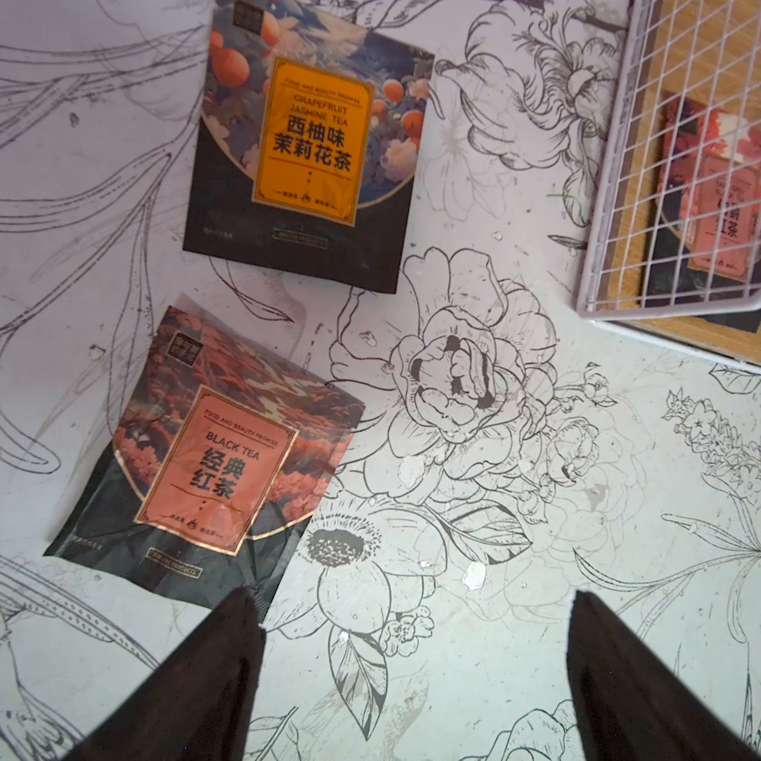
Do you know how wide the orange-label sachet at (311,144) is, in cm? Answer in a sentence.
Side to side, the width of the orange-label sachet at (311,144) is about 3.8 centimetres.
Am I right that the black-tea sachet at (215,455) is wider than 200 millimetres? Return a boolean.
false
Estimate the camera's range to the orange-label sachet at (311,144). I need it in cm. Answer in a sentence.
The camera is separated from the orange-label sachet at (311,144) by 15.7 centimetres.
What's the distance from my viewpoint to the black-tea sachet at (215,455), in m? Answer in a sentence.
The black-tea sachet at (215,455) lies at roughly 0.153 metres from the camera.
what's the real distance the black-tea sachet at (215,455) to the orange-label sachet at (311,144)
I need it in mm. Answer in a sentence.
The straight-line distance between the black-tea sachet at (215,455) and the orange-label sachet at (311,144) is 111 millimetres.
